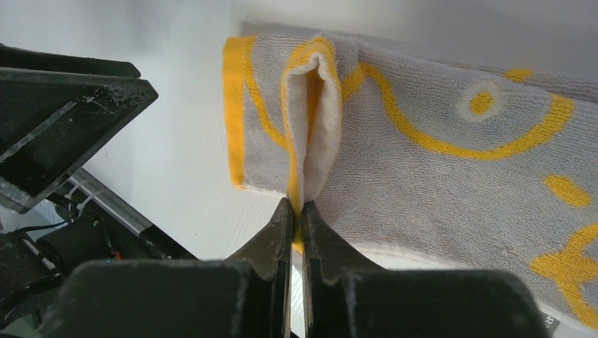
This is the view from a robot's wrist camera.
1. Is point (138, 126) nearer the camera than point (525, 146), or is it the reverse?
A) point (525, 146)
B) point (138, 126)
A
2. I'd like the distance from the camera to point (546, 212).
A) 15.5 cm
B) 7.9 cm
A
3. Quick one: how much further out is point (367, 248) than point (484, 188)?
A) 4.7 cm
B) 3.2 cm
B
4. What's the camera's distance to point (539, 288)?
A) 28.4 cm
B) 9.7 cm
C) 16.6 cm
D) 5.7 cm
C
5. How far is point (211, 139) from me, looking through this camera?
A) 5.1 cm
B) 8.9 cm
C) 26.9 cm
D) 15.5 cm
C
